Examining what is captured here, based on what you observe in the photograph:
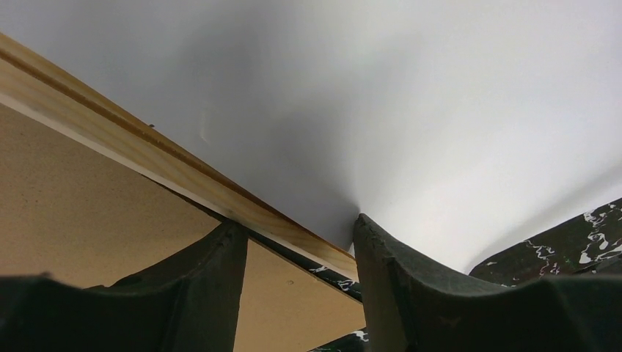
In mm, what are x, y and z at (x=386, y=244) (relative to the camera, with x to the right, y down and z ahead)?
(26, 21, 100)

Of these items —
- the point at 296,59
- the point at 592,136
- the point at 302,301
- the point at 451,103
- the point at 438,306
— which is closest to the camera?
the point at 438,306

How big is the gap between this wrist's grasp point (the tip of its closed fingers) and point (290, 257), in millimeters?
39

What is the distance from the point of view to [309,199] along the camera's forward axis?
0.151 metres

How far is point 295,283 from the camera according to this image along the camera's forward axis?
194mm

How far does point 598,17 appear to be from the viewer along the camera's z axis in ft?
0.367

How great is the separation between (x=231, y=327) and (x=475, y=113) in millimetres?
127

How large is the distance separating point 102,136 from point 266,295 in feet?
0.446

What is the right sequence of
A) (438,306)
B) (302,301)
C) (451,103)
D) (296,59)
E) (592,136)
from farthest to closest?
(302,301) → (592,136) → (451,103) → (296,59) → (438,306)

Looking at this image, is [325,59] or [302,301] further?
[302,301]

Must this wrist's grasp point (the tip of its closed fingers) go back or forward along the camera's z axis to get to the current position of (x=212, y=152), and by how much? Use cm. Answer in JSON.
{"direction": "back", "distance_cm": 2.7}

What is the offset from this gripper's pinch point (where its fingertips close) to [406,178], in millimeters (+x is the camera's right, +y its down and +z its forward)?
(51, -18, 4)

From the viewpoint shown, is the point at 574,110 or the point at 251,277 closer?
the point at 574,110

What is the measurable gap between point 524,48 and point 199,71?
0.379ft

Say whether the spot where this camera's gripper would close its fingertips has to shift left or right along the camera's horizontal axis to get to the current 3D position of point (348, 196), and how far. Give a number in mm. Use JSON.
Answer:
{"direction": "right", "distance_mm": 23}

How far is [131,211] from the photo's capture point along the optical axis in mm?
132

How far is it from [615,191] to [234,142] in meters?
0.234

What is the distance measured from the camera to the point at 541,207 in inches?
7.60

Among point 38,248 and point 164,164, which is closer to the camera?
point 164,164

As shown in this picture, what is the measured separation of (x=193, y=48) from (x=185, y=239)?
0.091m

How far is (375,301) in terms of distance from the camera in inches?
3.76

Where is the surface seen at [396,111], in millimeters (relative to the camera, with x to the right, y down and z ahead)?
(36, -27, 124)

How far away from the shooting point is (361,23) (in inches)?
3.90

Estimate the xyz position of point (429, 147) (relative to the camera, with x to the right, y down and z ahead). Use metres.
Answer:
(0.056, -0.014, 0.142)

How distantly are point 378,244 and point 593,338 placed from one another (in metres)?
0.071

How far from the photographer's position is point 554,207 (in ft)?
0.642

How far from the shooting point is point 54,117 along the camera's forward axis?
0.096 metres
